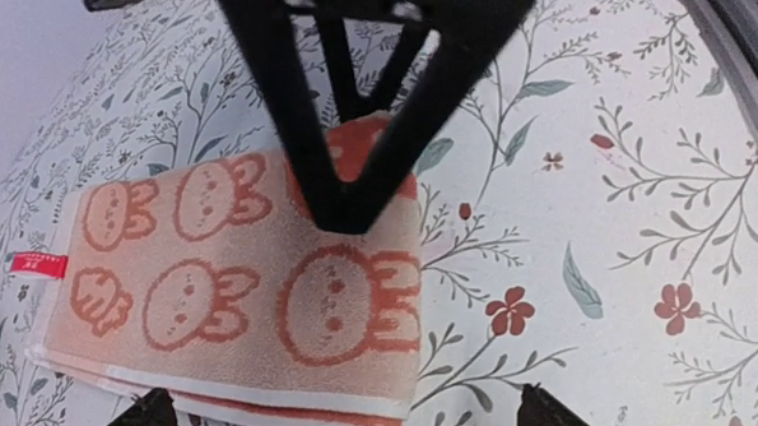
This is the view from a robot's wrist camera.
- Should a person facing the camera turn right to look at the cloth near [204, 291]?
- Yes
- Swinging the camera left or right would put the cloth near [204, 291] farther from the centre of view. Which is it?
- Right
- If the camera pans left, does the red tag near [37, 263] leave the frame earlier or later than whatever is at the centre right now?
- Later
